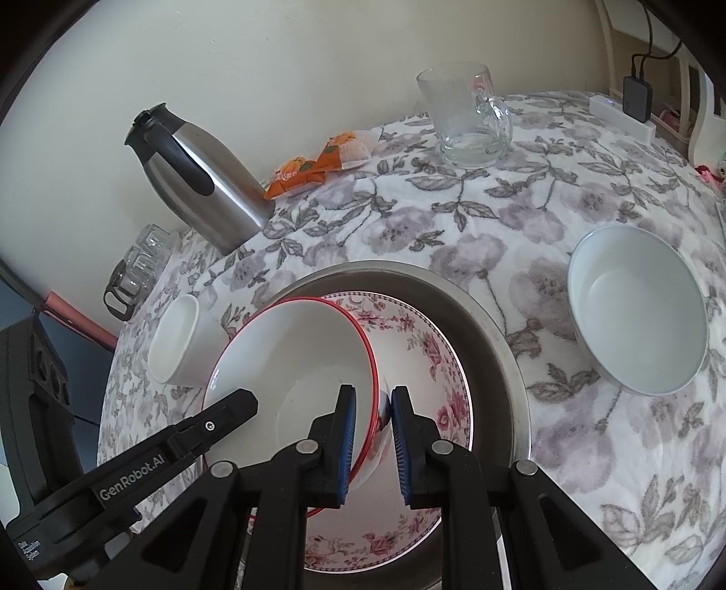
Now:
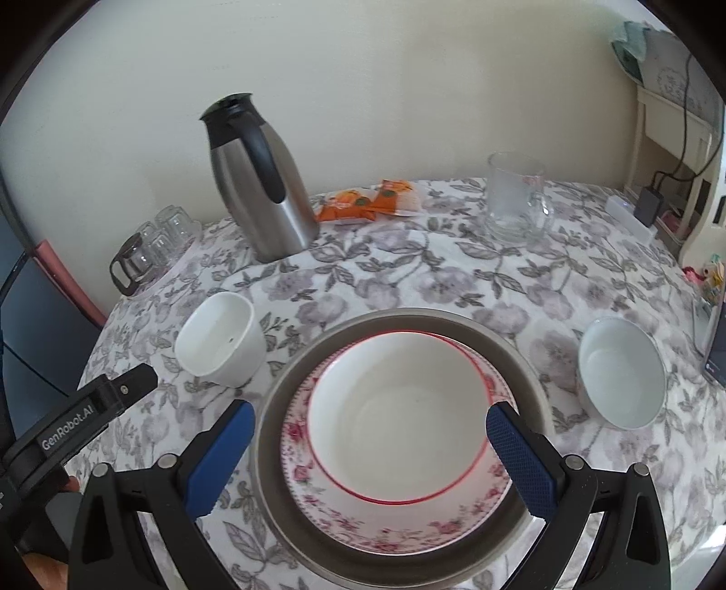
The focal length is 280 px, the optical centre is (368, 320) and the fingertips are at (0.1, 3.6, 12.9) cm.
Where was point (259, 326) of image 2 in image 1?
[217, 321]
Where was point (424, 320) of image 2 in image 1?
[346, 276]
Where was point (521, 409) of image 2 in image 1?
[475, 379]
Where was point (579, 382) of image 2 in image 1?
[574, 325]
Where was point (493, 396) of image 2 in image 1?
[437, 363]
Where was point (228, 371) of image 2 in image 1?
[185, 373]
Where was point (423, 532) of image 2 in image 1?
[354, 545]
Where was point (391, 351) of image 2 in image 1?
[286, 328]
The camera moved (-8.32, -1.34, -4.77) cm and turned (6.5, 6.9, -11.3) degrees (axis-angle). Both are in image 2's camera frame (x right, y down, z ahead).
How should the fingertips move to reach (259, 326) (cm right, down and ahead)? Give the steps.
In image 1: (217, 321)
Lens distortion: too large to triangulate
Estimated depth ≈ 30.4 cm
Right of the camera ≈ -12.5 cm
Down from the camera ≈ 0.7 cm
From the fingertips = (right, down, depth) - fingertips = (-12.5, 0.7, 30.4) - (0.1, 3.6, 12.9) = (-12.6, -2.9, 17.5) cm
Would the fingertips close on that exact spot? no
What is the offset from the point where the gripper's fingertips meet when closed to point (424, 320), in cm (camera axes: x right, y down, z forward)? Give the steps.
In image 1: (346, 276)
Lens distortion: small
With the camera's turn undone = (346, 276) rotated by (-6.5, -6.9, 11.3) degrees = (318, 301)
Shift in x = 318 - 424 = -106 px
Pixels from centre = 318 - 368 = -50 px
Depth = (focal length * move right - pixels from centre * move ahead) / shift = (280 * (-8.32) - (-50) * (-4.77)) / (-106) = (-2329.6 - 238.5) / (-106) = -2568.1 / (-106) = 24.2 cm
Right of the camera = (x - centre x) * depth / focal length = (424 - 368) * 24.2 / 280 = 4.8 cm
Down from the camera = (y - centre y) * depth / focal length = (320 - 320) * 24.2 / 280 = 0.0 cm
From the fingertips = (right, down, depth) - fingertips = (4.8, 0.0, 24.2) - (0.1, 3.6, 12.9) = (4.7, -3.6, 11.3) cm
Would the fingertips close on that exact spot? no
